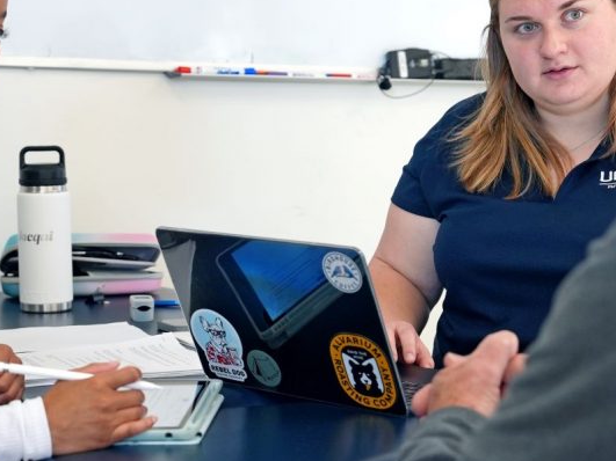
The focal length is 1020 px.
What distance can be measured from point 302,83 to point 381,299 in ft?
3.43

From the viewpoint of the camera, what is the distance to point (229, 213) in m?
2.62

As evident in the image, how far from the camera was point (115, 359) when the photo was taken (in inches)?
55.5

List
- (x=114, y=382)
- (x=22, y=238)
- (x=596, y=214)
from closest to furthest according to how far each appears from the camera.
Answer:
(x=114, y=382), (x=596, y=214), (x=22, y=238)

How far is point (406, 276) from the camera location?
1.81 meters

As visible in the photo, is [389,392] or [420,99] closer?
[389,392]

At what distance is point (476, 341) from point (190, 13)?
125 centimetres

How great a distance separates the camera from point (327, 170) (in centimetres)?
272

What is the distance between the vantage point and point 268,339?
1.20 meters

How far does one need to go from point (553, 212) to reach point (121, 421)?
83 centimetres

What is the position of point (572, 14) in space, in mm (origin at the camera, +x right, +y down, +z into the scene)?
(435, -356, 1673)

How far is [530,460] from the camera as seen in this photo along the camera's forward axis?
58 cm

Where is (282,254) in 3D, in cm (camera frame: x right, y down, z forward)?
(-3, 3, 113)

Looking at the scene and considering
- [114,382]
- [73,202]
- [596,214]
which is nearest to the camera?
[114,382]

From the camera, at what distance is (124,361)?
4.55 feet

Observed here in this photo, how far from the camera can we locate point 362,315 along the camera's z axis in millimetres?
1110

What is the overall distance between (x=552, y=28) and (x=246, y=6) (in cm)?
106

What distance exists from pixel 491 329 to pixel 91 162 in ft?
4.01

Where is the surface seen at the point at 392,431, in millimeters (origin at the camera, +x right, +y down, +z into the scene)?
(90, 213, 1083)

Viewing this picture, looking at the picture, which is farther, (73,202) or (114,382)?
(73,202)

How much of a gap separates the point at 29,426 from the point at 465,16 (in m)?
2.05

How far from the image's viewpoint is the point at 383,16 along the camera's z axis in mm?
2701

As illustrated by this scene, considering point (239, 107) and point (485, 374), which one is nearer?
point (485, 374)
